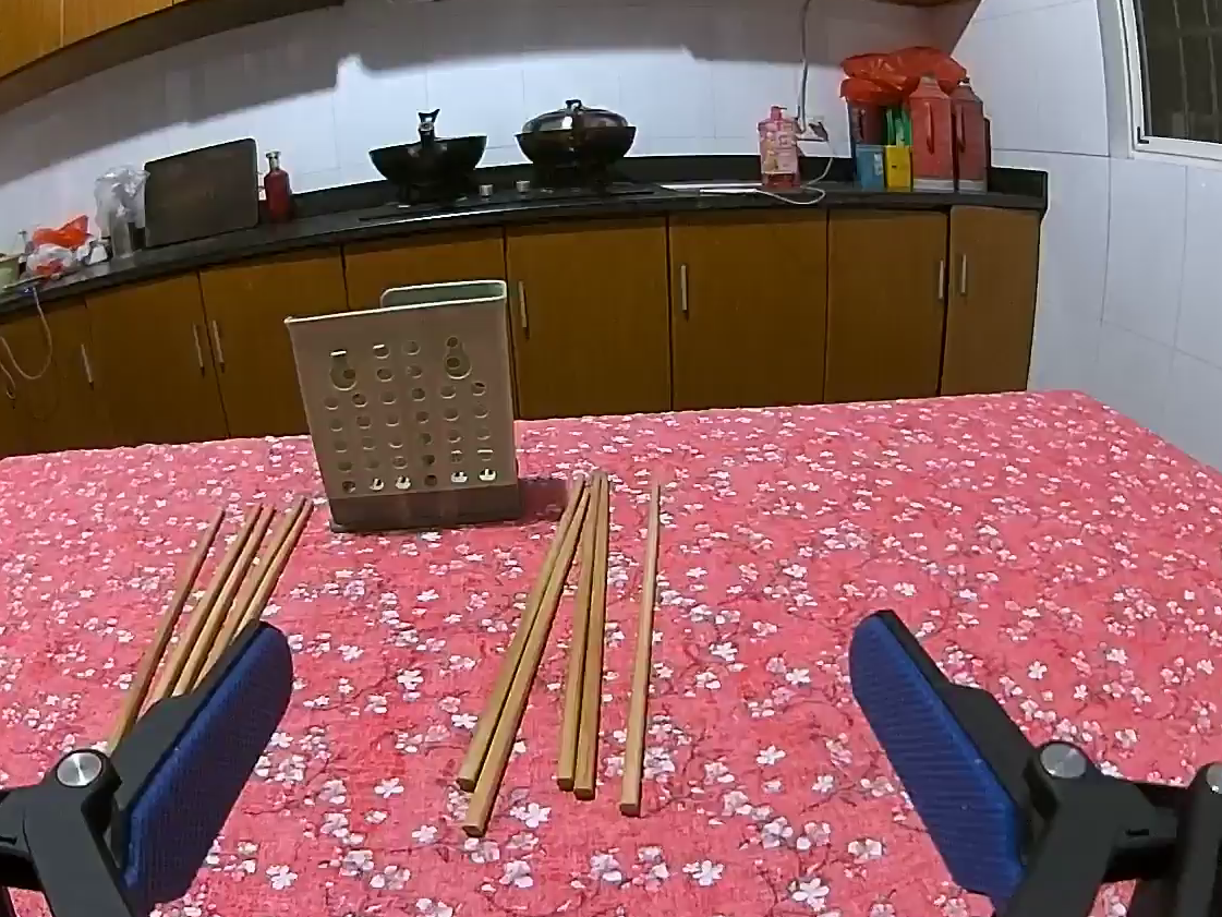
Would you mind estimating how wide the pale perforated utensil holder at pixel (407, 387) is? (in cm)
That'd be about 12.6cm.

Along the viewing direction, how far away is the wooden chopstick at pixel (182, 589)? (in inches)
The wooden chopstick at pixel (182, 589) sits about 12.9in away.

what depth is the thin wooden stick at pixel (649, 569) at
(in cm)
About 35.5cm from the camera.

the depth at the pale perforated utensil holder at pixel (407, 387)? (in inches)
Around 15.2in.

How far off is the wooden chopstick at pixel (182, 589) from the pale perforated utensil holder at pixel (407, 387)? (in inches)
It comes to 7.0in.

